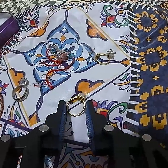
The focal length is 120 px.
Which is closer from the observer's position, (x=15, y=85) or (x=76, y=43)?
(x=15, y=85)

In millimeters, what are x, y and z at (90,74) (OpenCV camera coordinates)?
(8, -11, 146)

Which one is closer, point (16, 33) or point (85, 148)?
point (85, 148)

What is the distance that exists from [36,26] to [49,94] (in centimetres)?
13.4

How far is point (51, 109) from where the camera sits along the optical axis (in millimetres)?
125

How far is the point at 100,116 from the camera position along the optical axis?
9.6cm

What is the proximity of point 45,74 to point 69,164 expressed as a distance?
10.6cm

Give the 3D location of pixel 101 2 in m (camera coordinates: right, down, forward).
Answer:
(0.031, -0.130, 0.169)

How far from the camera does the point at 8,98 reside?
0.134m

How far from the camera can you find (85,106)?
0.414 ft

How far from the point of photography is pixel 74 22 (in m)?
0.169

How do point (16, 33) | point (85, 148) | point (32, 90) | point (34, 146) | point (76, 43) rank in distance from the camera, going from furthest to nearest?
point (16, 33), point (76, 43), point (32, 90), point (85, 148), point (34, 146)

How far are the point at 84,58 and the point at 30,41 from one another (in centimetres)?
9.3

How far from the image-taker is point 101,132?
0.078 metres

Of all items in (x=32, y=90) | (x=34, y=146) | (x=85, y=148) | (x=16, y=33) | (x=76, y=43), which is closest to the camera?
(x=34, y=146)

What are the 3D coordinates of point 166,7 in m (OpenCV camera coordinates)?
(0.176, -0.152, 0.180)

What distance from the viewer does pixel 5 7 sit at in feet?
0.780

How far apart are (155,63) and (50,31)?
0.155m

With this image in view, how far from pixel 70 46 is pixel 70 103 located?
3.26 inches

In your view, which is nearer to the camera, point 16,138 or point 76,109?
point 16,138

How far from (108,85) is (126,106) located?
0.031 metres

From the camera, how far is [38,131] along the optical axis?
0.070 m

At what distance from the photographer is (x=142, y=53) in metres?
0.146
